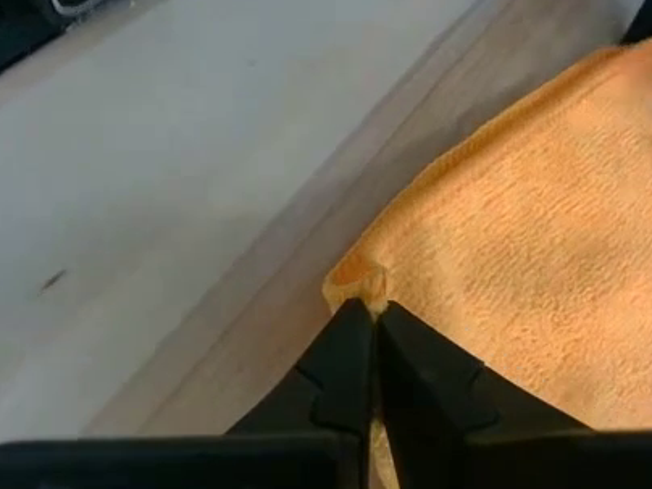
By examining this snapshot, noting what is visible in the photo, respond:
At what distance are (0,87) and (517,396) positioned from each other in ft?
0.41

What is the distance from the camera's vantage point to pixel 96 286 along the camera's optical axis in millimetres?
119

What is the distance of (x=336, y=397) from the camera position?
0.216ft

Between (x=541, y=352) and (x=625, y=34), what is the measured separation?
0.12 metres

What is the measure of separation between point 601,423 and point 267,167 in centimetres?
12.0

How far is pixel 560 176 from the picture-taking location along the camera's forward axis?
16.2 cm

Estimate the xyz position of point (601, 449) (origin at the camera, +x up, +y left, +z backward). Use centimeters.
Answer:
(-1.4, -1.9, -3.6)

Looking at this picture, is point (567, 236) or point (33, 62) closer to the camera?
point (33, 62)

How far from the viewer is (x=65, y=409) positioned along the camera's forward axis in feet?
0.37

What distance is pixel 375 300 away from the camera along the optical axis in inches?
4.21

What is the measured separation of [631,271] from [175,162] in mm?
141

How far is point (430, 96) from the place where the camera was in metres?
0.16

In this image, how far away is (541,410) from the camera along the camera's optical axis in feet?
0.21

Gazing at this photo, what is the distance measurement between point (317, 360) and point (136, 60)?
95mm

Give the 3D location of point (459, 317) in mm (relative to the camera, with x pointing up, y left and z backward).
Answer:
(-19, -36, -140)

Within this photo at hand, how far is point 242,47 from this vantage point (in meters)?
0.14

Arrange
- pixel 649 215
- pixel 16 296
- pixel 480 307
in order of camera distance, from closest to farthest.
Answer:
pixel 16 296
pixel 480 307
pixel 649 215

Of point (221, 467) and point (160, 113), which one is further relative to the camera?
point (160, 113)

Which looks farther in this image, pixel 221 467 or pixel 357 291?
pixel 357 291

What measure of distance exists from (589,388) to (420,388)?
0.10 metres

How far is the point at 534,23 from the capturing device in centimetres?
18.2

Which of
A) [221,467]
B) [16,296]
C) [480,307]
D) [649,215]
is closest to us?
[221,467]

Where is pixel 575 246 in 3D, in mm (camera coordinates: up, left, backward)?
(0, -76, -158)
